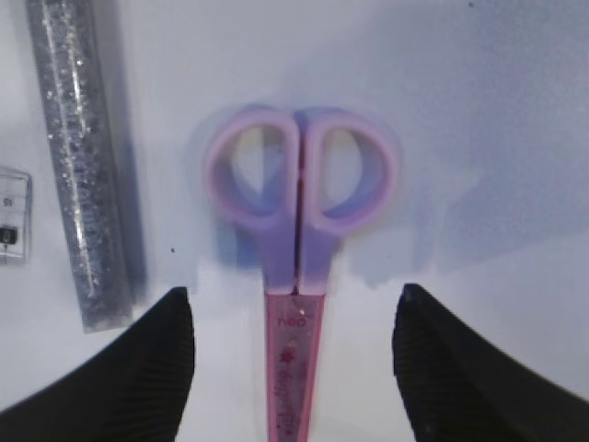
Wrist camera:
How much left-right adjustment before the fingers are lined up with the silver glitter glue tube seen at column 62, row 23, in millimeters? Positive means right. -53
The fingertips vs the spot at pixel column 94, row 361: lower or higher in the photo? higher
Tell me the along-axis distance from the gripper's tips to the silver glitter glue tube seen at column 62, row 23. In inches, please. 0.6
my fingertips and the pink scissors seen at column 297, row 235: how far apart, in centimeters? 2.0
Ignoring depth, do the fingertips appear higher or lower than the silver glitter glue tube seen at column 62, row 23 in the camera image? lower
